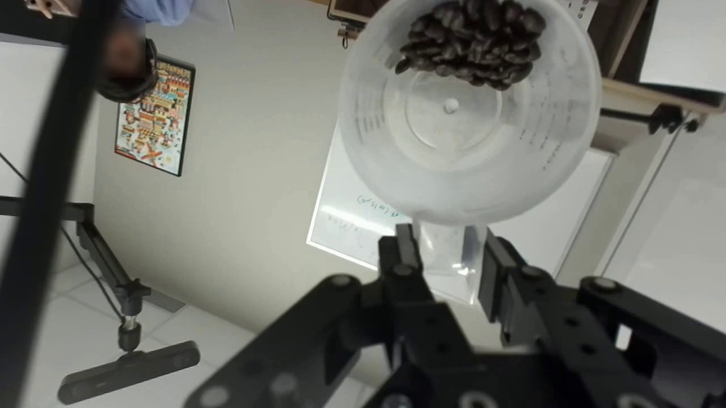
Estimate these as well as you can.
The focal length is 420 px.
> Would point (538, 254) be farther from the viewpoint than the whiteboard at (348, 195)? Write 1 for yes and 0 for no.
0
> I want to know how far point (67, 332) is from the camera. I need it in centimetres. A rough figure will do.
263 cm, roughly.
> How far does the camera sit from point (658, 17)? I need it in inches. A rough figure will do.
Somewhere near 52 in.
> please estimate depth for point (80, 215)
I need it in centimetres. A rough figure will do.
Around 72 cm.
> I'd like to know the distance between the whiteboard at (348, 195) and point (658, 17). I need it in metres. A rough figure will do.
Around 1.58 m, point to point.
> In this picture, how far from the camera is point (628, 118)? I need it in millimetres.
Close to 1555 mm.
